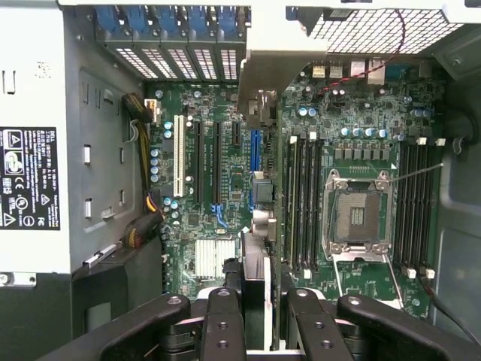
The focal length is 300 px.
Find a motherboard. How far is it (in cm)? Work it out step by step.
Position in the image: (349, 138)
Edge pixels: (150, 184), (437, 191)
Apparent size = sqrt((437 - 150)^2 + (191 - 184)^2) = 287 px
Real size ≈ 31.7 cm
Distance from the camera = focal length * real size / apparent size = 300 * 31.7 / 287 = 33.1 cm
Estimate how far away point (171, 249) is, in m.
0.33
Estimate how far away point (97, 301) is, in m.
0.20
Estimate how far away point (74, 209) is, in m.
0.19
